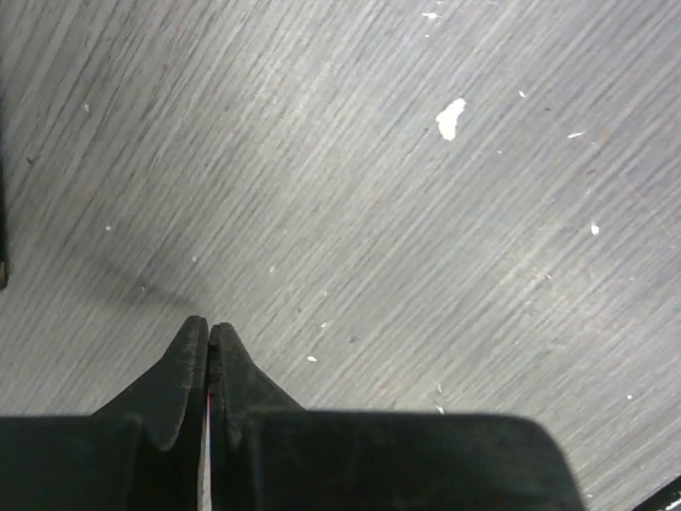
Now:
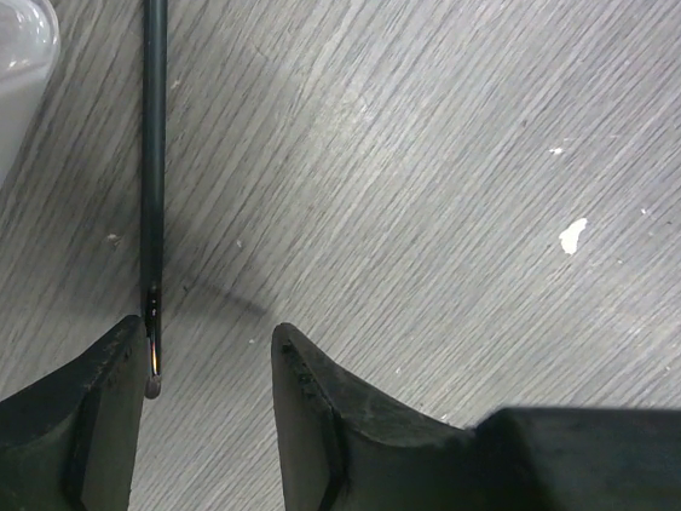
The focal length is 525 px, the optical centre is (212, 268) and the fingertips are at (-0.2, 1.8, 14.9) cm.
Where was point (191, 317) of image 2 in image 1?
[38, 195]
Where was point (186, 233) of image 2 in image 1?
[26, 90]
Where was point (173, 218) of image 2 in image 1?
[9, 71]
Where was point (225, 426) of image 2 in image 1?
[86, 330]
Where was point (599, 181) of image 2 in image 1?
[476, 55]
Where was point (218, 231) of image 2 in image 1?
[62, 91]
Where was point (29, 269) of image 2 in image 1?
out of view
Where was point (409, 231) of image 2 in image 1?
[276, 103]
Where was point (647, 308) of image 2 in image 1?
[529, 206]
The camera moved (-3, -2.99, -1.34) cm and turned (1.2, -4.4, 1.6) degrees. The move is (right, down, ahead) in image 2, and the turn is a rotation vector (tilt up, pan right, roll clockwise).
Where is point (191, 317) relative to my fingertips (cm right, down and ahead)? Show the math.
Same point in image 1: (38, 195)
Lens distortion: small
Corrected for the turn = (38, 195) rotated by (-1.2, 4.4, -1.6) degrees = (80, 212)
Disparity in x = 80 - 191 = -111 px
Pixels from centre = 80 - 212 = -132 px
Depth = (focal length × move right - pixels from centre × move ahead) / disparity = (525 × (-3) - (-132) × (-1.34)) / (-111) = (-1575 - 176.88) / (-111) = -1751.88 / (-111) = 15.8 cm
Right of the camera = (x - centre x) × depth / focal length = (191 - 212) × 15.8 / 525 = -0.6 cm
Down from the camera = (y - centre y) × depth / focal length = (317 - 268) × 15.8 / 525 = 1.5 cm
From the fingertips = (right, down, depth) - fingertips = (-0.6, 1.5, 15.8) - (-0.2, 1.8, 14.9) = (-0.4, -0.3, 0.9) cm
Between the fingers? maybe
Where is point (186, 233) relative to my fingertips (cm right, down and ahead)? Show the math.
Same point in image 1: (26, 90)
Lens distortion: small
Corrected for the turn = (26, 90) rotated by (-1.2, 4.4, -1.6) degrees = (67, 111)
Disparity in y = 111 - 233 = -122 px
Pixels from centre = 111 - 268 = -157 px
Depth = (focal length × move down - pixels from centre × move ahead) / disparity = (525 × (-2.99) - (-157) × (-1.34)) / (-122) = (-1569.75 - 210.38) / (-122) = -1780.13 / (-122) = 14.6 cm
Right of the camera = (x - centre x) × depth / focal length = (186 - 212) × 14.6 / 525 = -0.7 cm
Down from the camera = (y - centre y) × depth / focal length = (233 - 268) × 14.6 / 525 = -1.0 cm
From the fingertips = (right, down, depth) - fingertips = (-0.7, -1.0, 14.6) - (-0.2, 1.8, 14.9) = (-0.5, -2.8, -0.3) cm
Between the fingers? no
